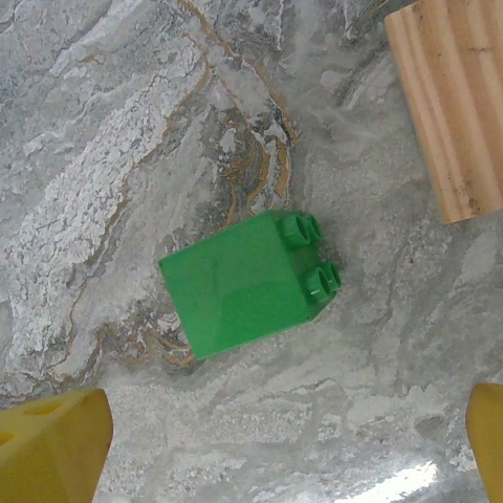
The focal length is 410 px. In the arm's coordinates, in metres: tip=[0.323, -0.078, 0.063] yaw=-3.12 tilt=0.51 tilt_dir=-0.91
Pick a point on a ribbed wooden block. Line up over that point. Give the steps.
Ribbed wooden block: pixel (472, 105)
Where the gripper would land: (333, 350)
Gap right in the image: about 0.042 m
Gap up in the image: about 0.072 m
Image right, in the arm's axes = (cos(yaw), sin(yaw)) = (cos(-3.12), sin(-3.12)) = (-1.000, -0.022)
Image up, in the arm's axes = (-sin(yaw), cos(yaw)) = (0.022, -1.000)
Move = gap right * image right + gap up * image up = 0.042 * (-1.000, -0.022) + 0.072 * (0.022, -1.000) = (-0.040, -0.073) m
New position = tip + move = (0.323, -0.078) + (-0.040, -0.073) = (0.283, -0.151) m
Length of the move = sqrt((-0.040)^2 + (-0.073)^2) = 0.083 m
Lined up before moving (within 0.02 m)? 0.083 >= 0.02, so no
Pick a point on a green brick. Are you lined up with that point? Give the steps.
Green brick: pixel (247, 284)
Where the gripper would land: (333, 350)
Gap right in the image: about -0.016 m
Gap up in the image: about 0.026 m
Image right, in the arm's axes = (cos(yaw), sin(yaw)) = (cos(-3.12), sin(-3.12)) = (-1.000, -0.022)
Image up, in the arm's axes = (-sin(yaw), cos(yaw)) = (0.022, -1.000)
Move = gap right * image right + gap up * image up = -0.016 * (-1.000, -0.022) + 0.026 * (0.022, -1.000) = (0.017, -0.026) m
New position = tip + move = (0.323, -0.078) + (0.017, -0.026) = (0.340, -0.104) m
Length of the move = sqrt(0.017^2 + (-0.026)^2) = 0.031 m
Lined up (within 0.02 m)? 0.031 >= 0.02, so no
